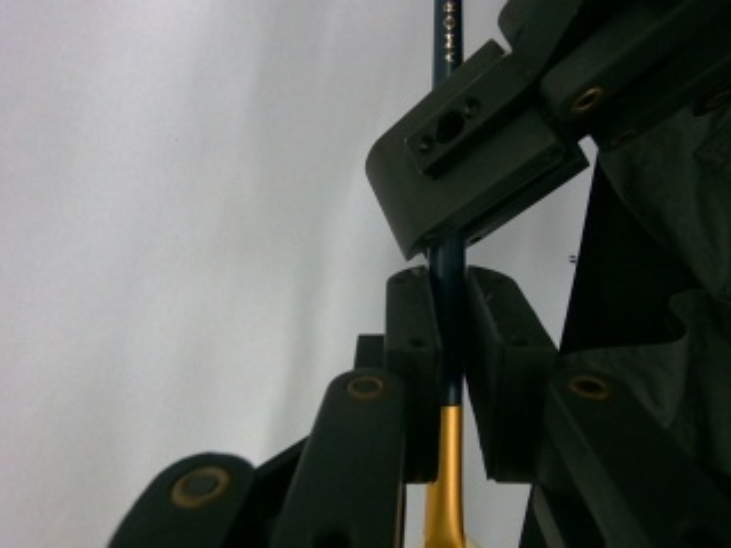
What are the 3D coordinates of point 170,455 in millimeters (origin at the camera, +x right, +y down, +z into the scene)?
(-57, 54, 150)

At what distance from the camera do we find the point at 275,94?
0.15 m

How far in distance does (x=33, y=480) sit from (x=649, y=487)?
15.9 cm

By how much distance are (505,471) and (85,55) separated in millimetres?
153

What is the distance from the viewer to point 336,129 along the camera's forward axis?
155mm

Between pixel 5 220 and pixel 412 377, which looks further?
pixel 5 220

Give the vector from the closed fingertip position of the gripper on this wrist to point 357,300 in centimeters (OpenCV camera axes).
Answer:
(-2.2, 0.2, 4.7)

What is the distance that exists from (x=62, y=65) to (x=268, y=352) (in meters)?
0.10

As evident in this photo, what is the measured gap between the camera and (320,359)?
157 mm

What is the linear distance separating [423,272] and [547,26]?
1.86 inches

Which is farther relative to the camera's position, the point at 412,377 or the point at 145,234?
the point at 145,234

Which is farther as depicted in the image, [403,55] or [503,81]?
[403,55]

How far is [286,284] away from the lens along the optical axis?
15.4cm

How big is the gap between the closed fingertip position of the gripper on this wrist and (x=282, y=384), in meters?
0.07

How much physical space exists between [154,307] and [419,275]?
0.293 feet

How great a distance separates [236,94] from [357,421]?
4.75 inches

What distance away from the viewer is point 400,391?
0.07 metres

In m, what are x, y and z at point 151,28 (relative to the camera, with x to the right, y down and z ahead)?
(-0.061, -0.071, 0.147)

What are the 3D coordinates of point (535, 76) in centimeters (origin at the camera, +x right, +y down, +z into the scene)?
(2.7, -3.2, 7.7)

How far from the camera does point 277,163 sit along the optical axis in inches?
6.02

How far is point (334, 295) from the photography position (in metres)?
0.16

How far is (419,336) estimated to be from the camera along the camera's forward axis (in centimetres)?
7.5

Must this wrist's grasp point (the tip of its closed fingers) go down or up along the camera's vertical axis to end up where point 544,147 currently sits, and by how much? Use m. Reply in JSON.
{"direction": "up", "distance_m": 0.029}

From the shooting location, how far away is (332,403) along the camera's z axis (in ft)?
0.21

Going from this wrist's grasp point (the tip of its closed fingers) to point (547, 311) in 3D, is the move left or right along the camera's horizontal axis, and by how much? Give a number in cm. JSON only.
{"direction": "right", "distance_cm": 4.5}
